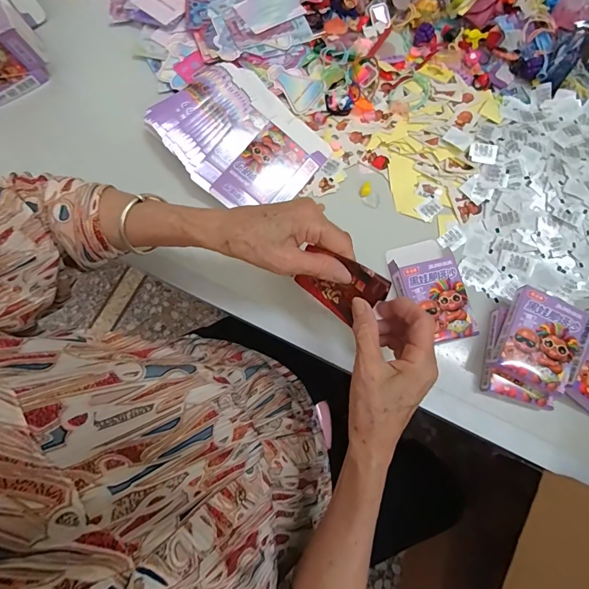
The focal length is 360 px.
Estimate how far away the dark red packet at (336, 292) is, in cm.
32.0
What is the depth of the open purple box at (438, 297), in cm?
40.2
